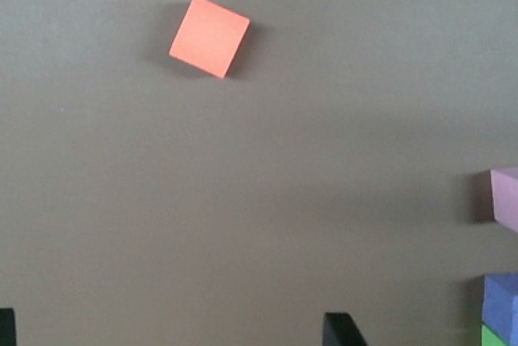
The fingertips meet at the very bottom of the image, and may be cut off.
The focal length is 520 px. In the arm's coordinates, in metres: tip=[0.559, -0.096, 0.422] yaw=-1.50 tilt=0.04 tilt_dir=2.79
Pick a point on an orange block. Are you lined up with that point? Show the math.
Orange block: at (213, 31)
Spot straight below the gripper: (200, 151)
Offset right in the image ≈ 0.017 m
Offset up in the image ≈ 0.126 m
Image right, in the arm's axes = (cos(yaw), sin(yaw)) = (cos(-1.50), sin(-1.50)) = (0.071, -0.997)
Image up, in the arm's axes = (-sin(yaw), cos(yaw)) = (0.997, 0.071)
Move = offset right · image right + offset up · image up = 0.017 · (0.071, -0.997) + 0.126 · (0.997, 0.071) = (0.127, -0.008) m
New position = tip + move = (0.559, -0.096) + (0.127, -0.008) = (0.686, -0.104) m
Length of the move = √(0.127² + (-0.008)²) = 0.127 m
Lined up (within 0.02 m)? 0.127 ≥ 0.02, so no
